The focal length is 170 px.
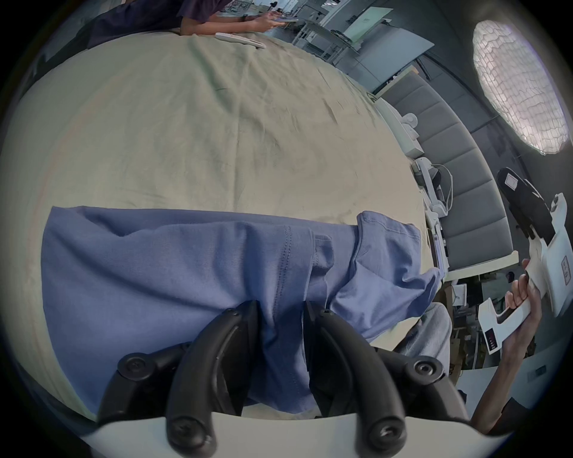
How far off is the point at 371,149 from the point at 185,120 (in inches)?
14.93

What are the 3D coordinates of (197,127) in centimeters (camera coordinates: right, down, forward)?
(-9.0, -10.4, 13.6)

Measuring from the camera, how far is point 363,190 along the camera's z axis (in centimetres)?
25.3

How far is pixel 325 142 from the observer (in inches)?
9.38

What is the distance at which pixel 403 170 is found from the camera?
44.8 centimetres

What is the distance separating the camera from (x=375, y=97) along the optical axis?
2.562 ft

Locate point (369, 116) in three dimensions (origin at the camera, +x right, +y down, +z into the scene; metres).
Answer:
(0.289, -0.393, 0.457)

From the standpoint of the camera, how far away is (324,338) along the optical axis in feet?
0.23

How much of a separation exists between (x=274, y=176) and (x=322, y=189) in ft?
0.21

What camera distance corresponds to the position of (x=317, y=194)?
0.623 feet

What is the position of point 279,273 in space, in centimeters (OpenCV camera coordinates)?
(-0.4, 2.7, 10.3)

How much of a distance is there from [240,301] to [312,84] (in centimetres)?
47.5

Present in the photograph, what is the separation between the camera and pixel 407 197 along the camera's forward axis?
37.7 centimetres

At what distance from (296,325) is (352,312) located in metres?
0.06

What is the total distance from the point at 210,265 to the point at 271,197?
0.281ft

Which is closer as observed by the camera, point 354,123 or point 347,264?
point 347,264

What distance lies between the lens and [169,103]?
0.12m

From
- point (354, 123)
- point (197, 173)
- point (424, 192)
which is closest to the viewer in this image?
point (197, 173)

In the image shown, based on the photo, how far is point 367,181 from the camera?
27.1cm

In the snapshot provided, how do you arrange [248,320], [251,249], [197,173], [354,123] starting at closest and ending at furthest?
[248,320]
[251,249]
[197,173]
[354,123]

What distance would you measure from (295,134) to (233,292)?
0.680 ft

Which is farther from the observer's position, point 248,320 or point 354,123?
point 354,123
